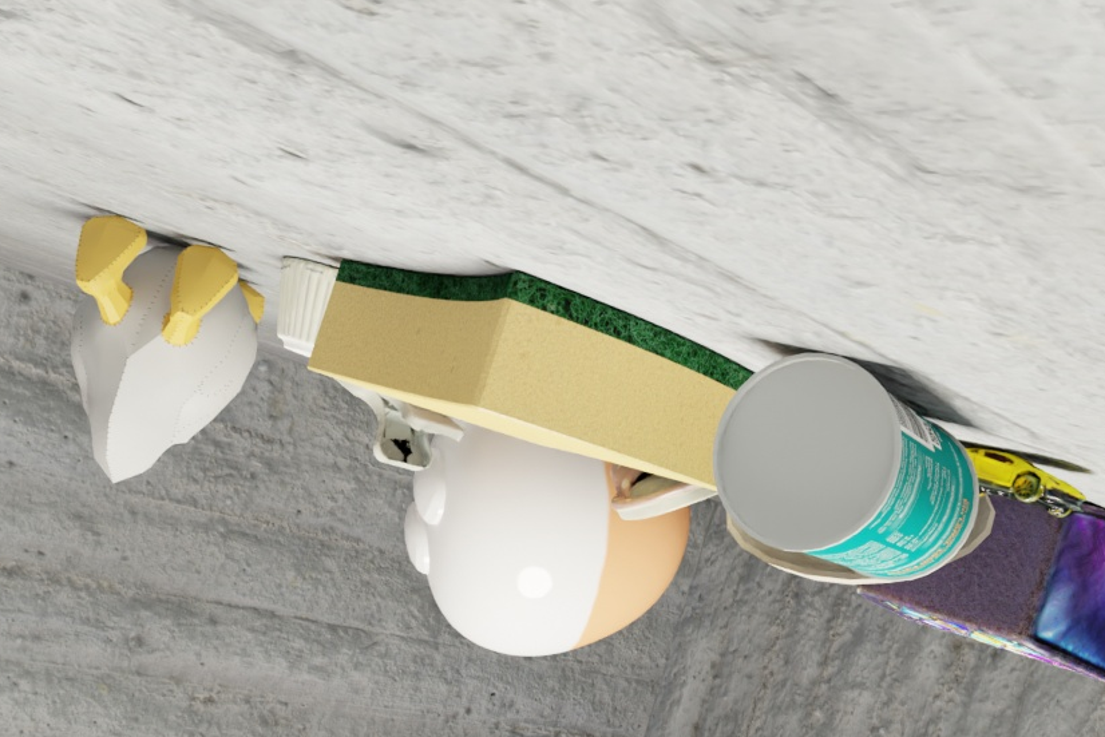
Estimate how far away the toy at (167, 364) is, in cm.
104.3
